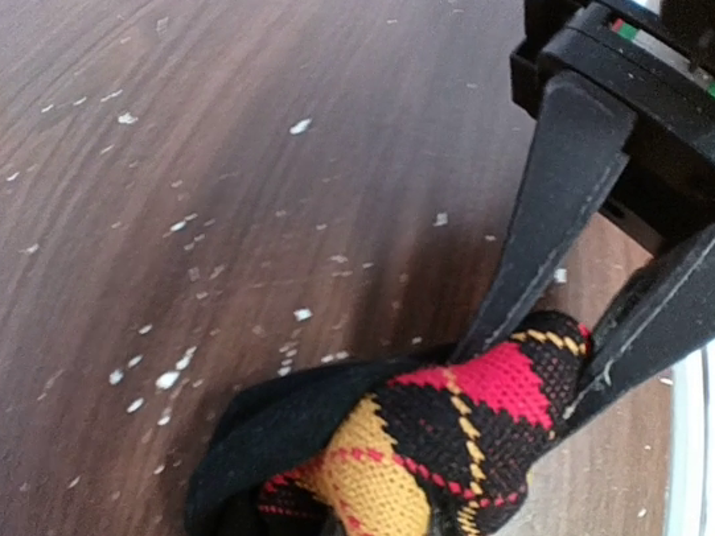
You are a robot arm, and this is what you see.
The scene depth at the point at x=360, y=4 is 191 millimeters.
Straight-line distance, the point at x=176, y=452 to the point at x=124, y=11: 180 millimeters.
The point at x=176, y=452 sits 98 millimeters from the camera.
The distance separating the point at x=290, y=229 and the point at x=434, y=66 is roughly 107 millimeters.
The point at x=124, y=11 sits 157 millimeters from the camera.
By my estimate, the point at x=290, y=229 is 131 millimeters from the camera.
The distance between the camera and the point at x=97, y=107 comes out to 133 millimeters.
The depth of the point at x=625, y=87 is 72 millimeters.
